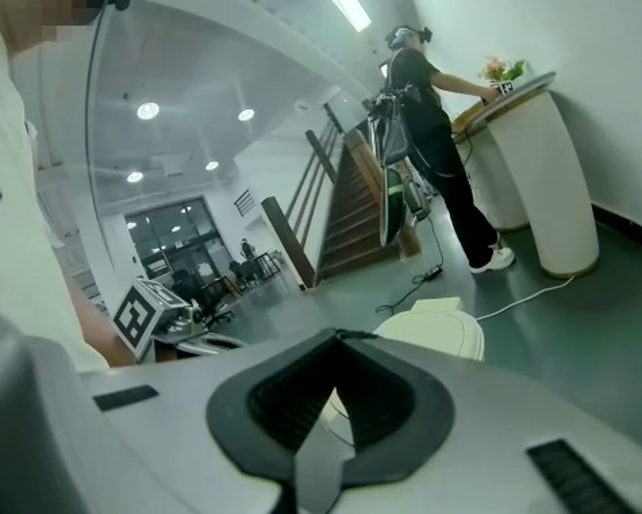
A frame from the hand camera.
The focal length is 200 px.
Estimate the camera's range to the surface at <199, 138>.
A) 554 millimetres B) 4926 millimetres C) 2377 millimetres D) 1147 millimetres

B)

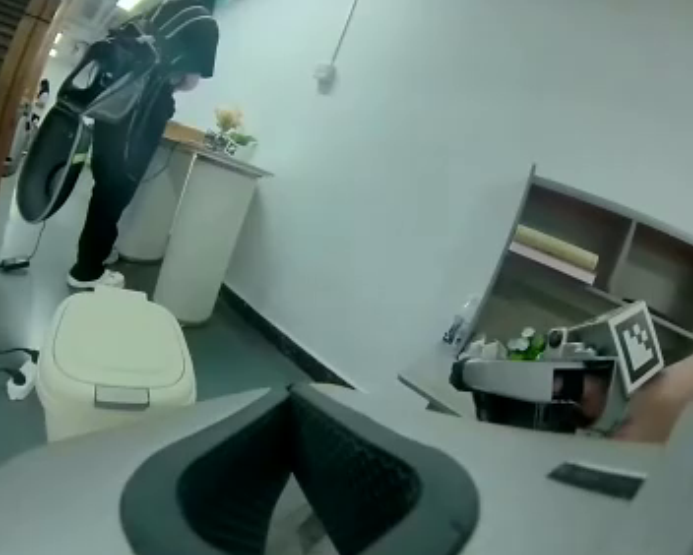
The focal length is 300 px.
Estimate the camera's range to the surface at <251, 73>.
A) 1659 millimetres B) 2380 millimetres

A)

